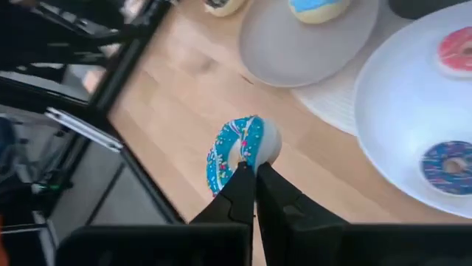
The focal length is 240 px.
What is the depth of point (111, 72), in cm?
54.7
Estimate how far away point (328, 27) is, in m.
0.311
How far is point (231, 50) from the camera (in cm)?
39.8
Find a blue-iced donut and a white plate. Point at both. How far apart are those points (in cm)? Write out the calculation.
Blue-iced donut: pixel (451, 180), depth: about 20.1 cm
White plate: pixel (414, 103), depth: about 24.3 cm
Offset in the image plane: about 7.0 cm
Depth offset = 24.3 - 20.1 = 4.2 cm
Straight-line distance = sqrt(offset in the image plane^2 + depth offset^2) = sqrt(7.0^2 + 4.2^2) = 8.2 cm
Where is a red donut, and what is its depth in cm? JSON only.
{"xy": [454, 51], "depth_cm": 22.2}
